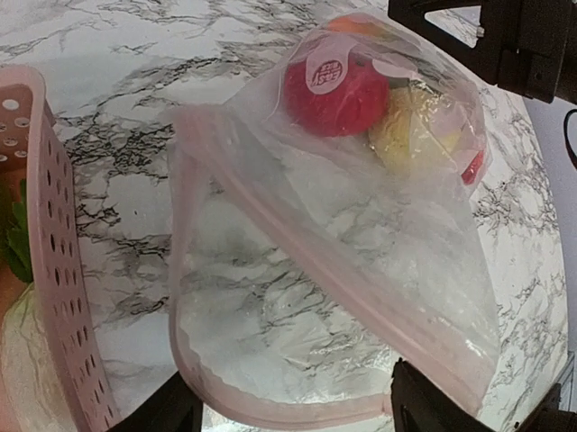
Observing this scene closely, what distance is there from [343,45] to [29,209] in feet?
0.62

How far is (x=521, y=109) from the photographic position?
1.481ft

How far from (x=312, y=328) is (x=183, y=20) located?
266 millimetres

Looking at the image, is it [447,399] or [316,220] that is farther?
[316,220]

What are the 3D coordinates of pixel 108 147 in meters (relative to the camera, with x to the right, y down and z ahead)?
(-0.120, -0.049, 0.169)

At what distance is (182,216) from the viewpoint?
18.2 cm

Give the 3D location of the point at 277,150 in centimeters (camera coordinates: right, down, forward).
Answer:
(-1.2, -5.2, 21.7)

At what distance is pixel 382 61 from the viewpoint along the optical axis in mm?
176

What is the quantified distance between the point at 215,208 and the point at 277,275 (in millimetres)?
60

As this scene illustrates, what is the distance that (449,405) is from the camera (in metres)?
0.06

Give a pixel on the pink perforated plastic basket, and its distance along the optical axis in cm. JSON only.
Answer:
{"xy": [54, 270], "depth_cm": 9.3}

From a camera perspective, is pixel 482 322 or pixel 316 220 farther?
pixel 482 322

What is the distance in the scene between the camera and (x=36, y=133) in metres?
0.08

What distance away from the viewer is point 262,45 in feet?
0.76

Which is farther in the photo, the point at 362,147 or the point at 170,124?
the point at 362,147

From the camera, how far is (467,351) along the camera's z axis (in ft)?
0.86

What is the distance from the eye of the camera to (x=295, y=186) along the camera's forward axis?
0.22 m

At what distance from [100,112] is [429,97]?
0.768 ft

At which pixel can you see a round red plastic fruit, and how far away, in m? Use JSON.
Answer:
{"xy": [335, 94], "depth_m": 0.180}
